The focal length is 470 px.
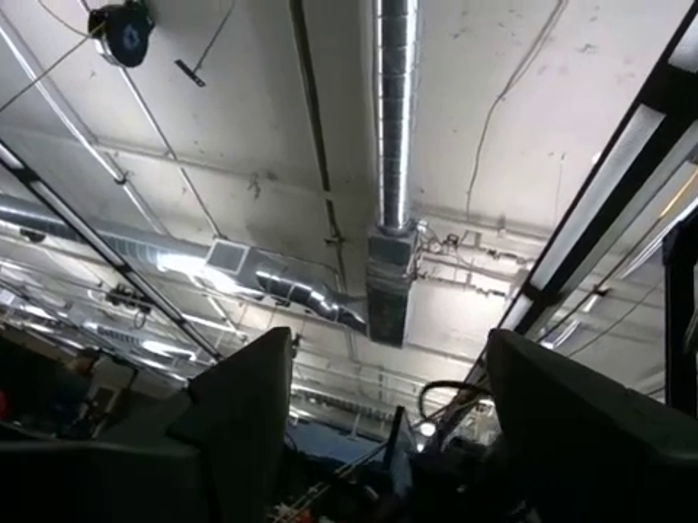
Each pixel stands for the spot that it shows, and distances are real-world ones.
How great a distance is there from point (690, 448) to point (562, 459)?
2.3 cm

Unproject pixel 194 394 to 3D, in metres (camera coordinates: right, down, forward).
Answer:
(-0.024, 0.020, 0.071)

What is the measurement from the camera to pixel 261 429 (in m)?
0.080

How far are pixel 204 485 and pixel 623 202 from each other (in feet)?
5.793

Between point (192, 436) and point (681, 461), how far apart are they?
5.8 centimetres

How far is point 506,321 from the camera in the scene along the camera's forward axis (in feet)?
8.875

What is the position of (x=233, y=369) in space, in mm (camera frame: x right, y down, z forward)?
(-20, 19, 81)

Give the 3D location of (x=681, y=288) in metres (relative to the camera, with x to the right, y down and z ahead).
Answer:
(0.616, 0.050, 0.865)

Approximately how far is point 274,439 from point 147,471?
0.046 meters

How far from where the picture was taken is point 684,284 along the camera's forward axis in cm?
86.7

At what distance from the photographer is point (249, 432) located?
2.93 inches

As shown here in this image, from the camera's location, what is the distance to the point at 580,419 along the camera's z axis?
0.229ft

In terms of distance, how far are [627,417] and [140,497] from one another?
0.061 m

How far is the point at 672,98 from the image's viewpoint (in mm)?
1189

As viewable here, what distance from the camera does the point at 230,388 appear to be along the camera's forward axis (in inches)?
2.91

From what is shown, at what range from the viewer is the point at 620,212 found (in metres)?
1.594

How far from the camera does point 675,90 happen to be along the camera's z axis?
117.4 cm

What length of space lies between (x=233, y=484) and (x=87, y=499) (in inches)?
1.36
